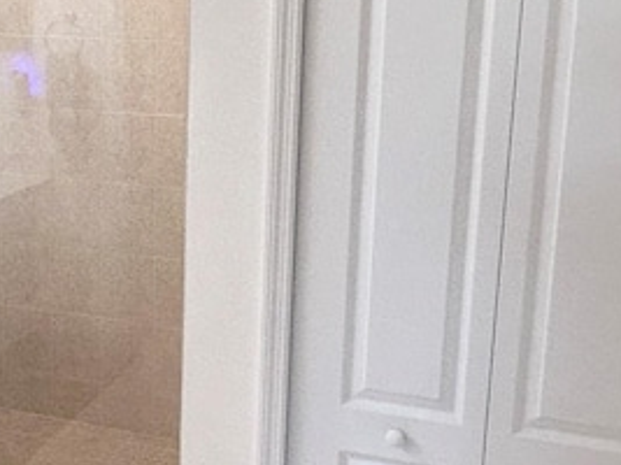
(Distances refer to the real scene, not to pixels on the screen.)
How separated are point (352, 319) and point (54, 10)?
5.50 feet

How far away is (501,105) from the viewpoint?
76.1 inches

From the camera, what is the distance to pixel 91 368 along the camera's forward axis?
136 inches

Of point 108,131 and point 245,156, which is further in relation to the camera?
point 108,131

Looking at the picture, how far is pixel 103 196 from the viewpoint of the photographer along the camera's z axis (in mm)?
3339

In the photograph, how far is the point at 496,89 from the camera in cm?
193

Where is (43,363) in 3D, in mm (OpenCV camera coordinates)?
(-873, 432, 3467)

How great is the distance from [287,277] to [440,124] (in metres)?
0.40

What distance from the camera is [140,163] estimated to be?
330cm

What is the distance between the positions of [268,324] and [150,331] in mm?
1396

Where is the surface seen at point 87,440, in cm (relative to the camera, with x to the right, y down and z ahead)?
(-70, 65, 334)

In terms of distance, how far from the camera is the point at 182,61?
322 centimetres

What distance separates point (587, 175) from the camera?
6.34 ft

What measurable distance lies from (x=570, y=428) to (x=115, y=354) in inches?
69.9

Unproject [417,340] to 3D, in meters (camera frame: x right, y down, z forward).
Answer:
(0.19, 0.20, 2.06)

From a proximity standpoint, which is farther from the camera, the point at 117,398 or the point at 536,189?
the point at 117,398

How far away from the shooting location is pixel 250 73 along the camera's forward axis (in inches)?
78.4

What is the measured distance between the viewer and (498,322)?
79.5 inches

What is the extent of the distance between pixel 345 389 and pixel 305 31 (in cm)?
69

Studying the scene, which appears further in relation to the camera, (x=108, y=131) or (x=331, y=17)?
(x=108, y=131)

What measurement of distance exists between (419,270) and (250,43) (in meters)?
0.52
